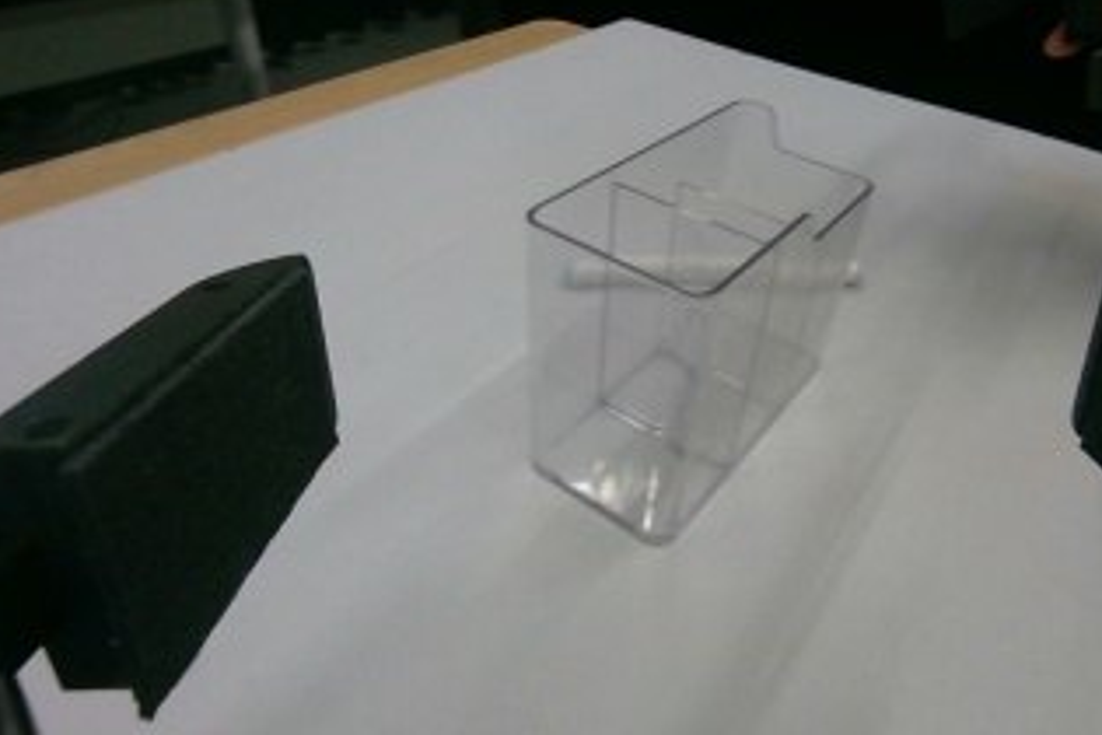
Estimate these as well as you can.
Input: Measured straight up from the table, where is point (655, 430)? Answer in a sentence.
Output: It's 4.8 centimetres up.
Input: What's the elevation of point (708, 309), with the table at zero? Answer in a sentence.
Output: Its height is 9.7 centimetres.
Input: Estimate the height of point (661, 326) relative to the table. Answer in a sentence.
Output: It's 8.6 centimetres up.
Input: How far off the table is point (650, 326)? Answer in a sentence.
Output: It's 8.4 centimetres up.
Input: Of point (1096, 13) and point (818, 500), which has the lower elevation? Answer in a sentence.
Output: It's point (818, 500).
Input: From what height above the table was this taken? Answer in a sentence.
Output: It's 20.9 centimetres up.
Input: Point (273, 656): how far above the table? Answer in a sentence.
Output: It's 0.0 centimetres up.
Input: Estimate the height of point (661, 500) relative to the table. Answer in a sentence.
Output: It's 1.8 centimetres up.
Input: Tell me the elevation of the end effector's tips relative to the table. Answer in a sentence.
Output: The tips are 14.2 centimetres up.
